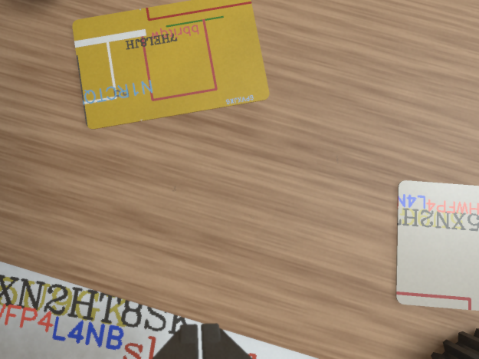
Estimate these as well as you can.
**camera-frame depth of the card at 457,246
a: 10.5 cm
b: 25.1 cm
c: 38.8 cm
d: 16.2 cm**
d

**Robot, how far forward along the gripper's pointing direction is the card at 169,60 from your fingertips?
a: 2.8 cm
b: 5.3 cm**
b

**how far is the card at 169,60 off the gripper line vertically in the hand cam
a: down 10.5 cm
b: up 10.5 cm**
b

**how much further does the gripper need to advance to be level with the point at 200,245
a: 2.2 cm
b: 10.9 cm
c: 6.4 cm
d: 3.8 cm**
d

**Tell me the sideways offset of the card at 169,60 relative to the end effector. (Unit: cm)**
Left 1.3 cm.

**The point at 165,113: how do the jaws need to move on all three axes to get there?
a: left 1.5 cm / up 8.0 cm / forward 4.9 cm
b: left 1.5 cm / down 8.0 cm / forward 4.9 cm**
a

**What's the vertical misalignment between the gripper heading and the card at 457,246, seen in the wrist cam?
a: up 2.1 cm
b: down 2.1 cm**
a

